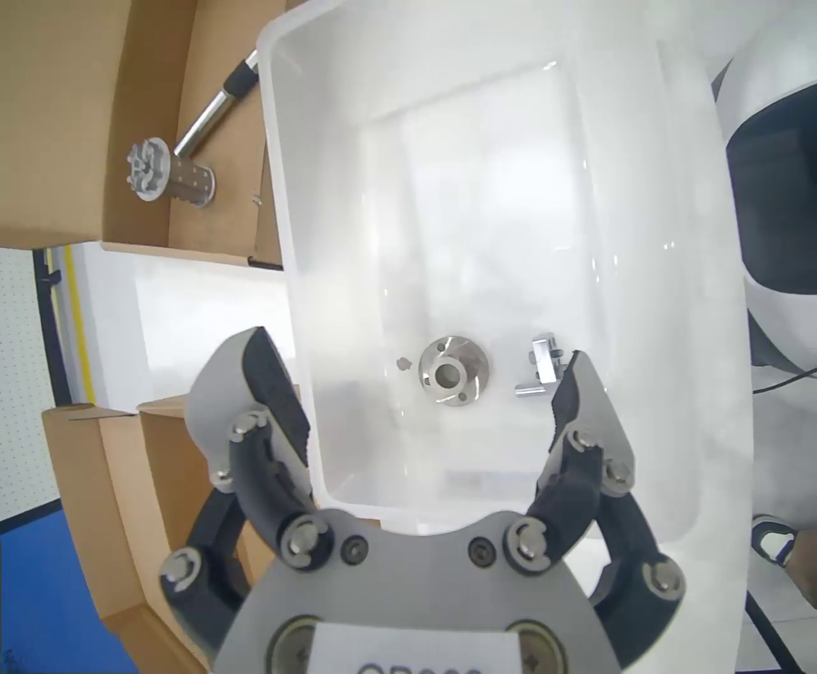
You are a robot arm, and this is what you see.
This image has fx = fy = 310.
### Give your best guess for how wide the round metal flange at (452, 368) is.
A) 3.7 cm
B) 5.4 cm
B

